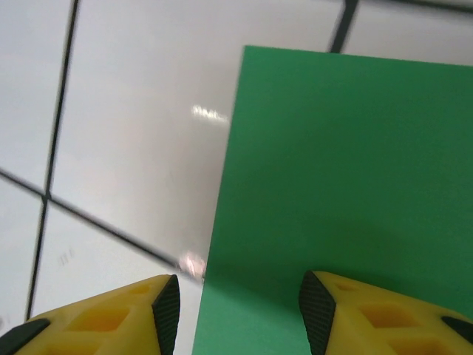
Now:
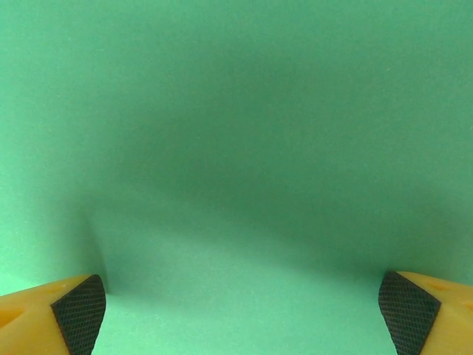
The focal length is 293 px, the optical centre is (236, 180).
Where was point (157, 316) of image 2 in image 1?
out of view
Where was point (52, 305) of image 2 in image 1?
on the gripper
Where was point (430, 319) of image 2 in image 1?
on the gripper
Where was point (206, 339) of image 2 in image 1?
out of view
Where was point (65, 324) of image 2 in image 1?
on the gripper
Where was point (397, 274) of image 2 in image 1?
on the gripper
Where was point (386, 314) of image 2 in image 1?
on the gripper
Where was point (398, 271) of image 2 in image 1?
on the gripper
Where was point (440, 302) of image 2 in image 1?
on the gripper
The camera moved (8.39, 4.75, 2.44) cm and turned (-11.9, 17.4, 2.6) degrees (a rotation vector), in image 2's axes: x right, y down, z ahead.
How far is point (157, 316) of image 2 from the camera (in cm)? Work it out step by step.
In image 1: out of view, so can't triangulate
Depth ≈ 10.1 cm
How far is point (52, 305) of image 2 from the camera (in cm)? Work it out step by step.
In image 1: it moves with the camera, so can't triangulate
Depth ≈ 7.0 cm
